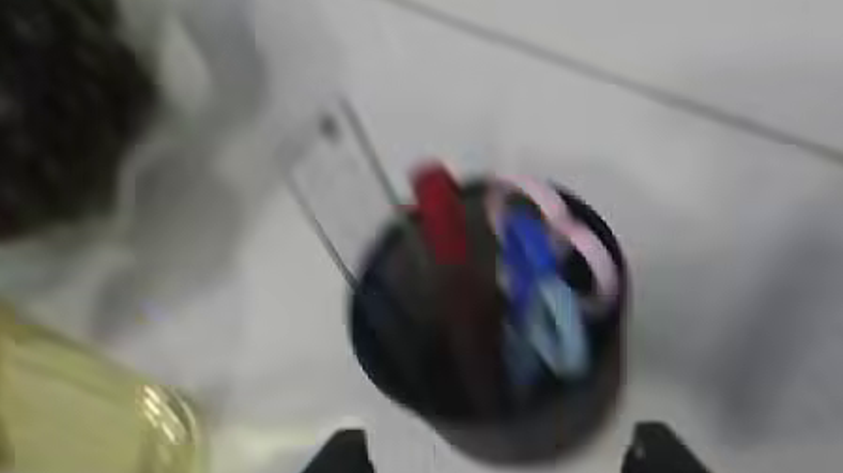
1. Reading the camera's view from left to right, is the gripper reached before the yellow bottle near (55,436)?
Options: yes | no
no
2. Were the yellow bottle near (55,436) and the pink-and-blue scissors near (552,273) swapped, would the camera then see the yellow bottle near (55,436) to the left or right of the pink-and-blue scissors near (552,273)?
Options: right | left
right
3. If the photo were read like a map with north at the top, which of the red glue pen near (442,216) or the yellow bottle near (55,436) would be further south?
Options: the red glue pen | the yellow bottle
the yellow bottle
4. On a centred gripper, which side is a bumper pad against the pink-and-blue scissors near (552,273) least needed, right or left?
Options: left | right
left
